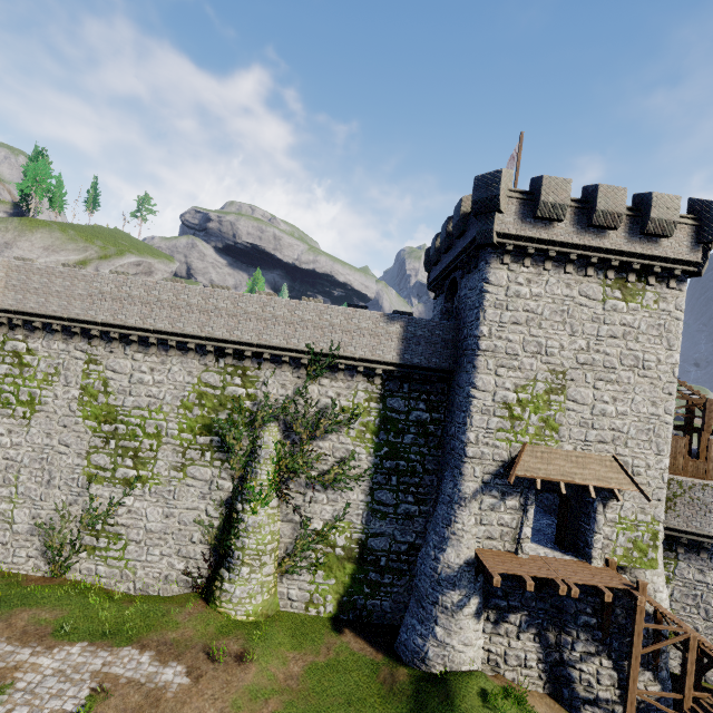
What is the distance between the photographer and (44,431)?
18672 mm

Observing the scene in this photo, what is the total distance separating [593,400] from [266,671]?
18.7 metres

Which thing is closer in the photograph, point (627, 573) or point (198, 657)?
point (198, 657)

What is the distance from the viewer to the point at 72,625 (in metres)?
15.4

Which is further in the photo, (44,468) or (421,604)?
(44,468)

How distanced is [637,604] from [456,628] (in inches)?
284

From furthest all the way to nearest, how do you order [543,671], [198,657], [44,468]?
1. [44,468]
2. [543,671]
3. [198,657]

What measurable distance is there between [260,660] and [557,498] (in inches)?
710

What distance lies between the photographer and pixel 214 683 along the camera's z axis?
45.9 ft

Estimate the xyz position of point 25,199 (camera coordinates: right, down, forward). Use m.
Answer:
(-62.41, -29.47, 67.12)

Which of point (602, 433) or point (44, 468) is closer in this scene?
point (602, 433)

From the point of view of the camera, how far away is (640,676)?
619 inches

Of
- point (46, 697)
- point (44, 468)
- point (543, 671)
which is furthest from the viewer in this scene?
point (44, 468)

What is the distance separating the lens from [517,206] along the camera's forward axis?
16.3 m

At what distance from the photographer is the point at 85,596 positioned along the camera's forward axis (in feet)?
56.2

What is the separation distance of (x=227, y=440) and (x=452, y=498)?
1156 cm

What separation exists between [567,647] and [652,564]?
17.9ft

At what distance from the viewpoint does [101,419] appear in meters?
18.8

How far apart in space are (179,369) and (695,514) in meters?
27.7

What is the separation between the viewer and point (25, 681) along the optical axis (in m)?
12.8

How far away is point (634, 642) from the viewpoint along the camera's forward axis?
14.4 m

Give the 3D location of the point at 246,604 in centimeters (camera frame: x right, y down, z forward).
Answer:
(-537, 1212, 1744)

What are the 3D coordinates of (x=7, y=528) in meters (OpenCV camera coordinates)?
(-18.06, 8.90, 18.44)
